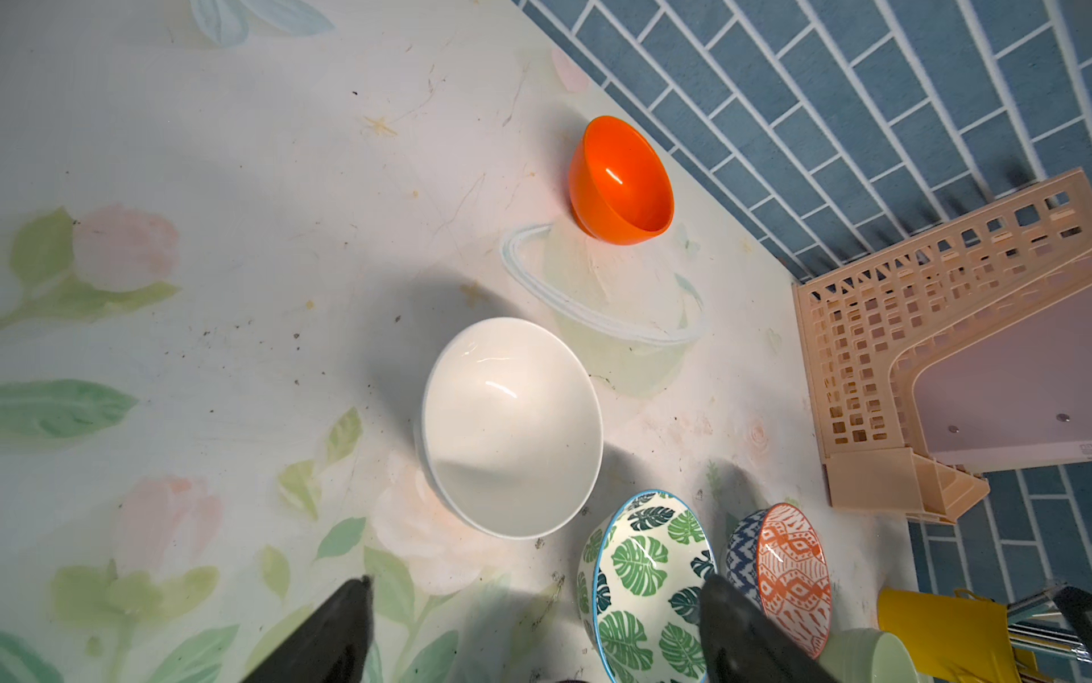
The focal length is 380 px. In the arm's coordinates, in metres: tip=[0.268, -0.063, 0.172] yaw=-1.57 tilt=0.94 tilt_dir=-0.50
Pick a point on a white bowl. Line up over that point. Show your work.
White bowl: at (509, 406)
Going straight down, the gripper lands at: (383, 535)
Gap right in the image: about 0.075 m
Gap up in the image: about 0.077 m
Image right, in the arm's axes = (cos(yaw), sin(yaw)) = (cos(-1.57), sin(-1.57)) = (0.001, -1.000)
Image up, in the arm's axes = (-sin(yaw), cos(yaw)) = (1.000, 0.001)
Move = gap right * image right + gap up * image up = 0.075 * (0.001, -1.000) + 0.077 * (1.000, 0.001) = (0.077, -0.075) m
New position = tip + move = (0.268, -0.063) + (0.077, -0.075) = (0.345, -0.138) m
Length of the move = sqrt(0.077^2 + (-0.075)^2) = 0.107 m
Already lined up (within 0.02 m)? 0.107 >= 0.02, so no
